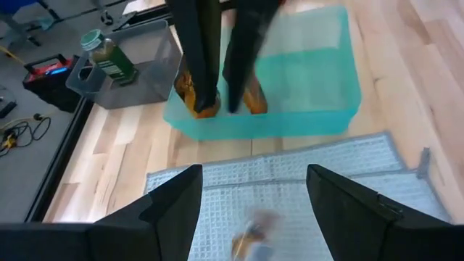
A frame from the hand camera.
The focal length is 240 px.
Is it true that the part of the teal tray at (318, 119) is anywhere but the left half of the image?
Yes
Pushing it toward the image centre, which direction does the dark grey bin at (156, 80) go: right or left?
Right
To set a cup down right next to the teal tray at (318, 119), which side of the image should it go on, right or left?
Right
